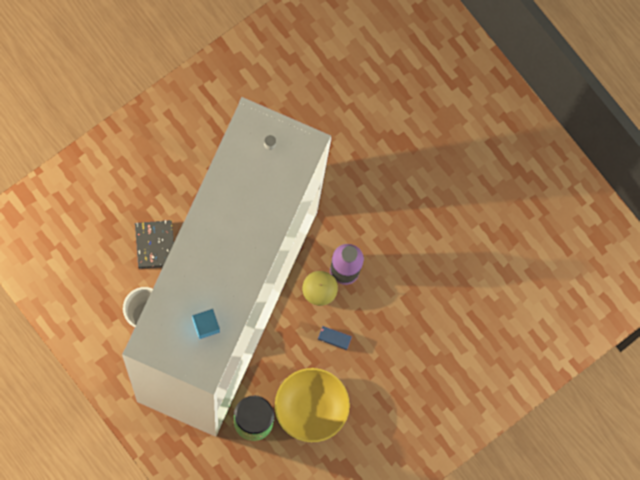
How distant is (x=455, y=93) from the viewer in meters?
4.156

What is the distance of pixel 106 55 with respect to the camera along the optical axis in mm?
4962

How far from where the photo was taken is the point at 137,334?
3.436 m

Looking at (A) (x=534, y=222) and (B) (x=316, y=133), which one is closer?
(B) (x=316, y=133)

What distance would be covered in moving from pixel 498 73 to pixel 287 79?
1.380ft

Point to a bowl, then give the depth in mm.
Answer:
(312, 405), 4010 mm

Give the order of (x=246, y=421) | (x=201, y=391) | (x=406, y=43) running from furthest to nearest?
(x=406, y=43)
(x=246, y=421)
(x=201, y=391)

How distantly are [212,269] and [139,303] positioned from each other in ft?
1.954

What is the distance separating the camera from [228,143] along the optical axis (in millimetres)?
3510

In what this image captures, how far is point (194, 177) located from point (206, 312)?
72.9 cm

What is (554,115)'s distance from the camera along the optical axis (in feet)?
13.610

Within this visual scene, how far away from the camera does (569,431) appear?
15.825 ft

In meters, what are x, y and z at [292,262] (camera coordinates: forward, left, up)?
(4.060, 0.053, -0.044)

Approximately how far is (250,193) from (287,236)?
0.973 feet

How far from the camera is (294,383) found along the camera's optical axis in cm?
400.5

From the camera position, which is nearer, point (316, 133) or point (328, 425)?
point (316, 133)

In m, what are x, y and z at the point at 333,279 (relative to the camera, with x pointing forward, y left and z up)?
(4.018, -0.026, -0.076)

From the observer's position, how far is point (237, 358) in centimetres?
372.5
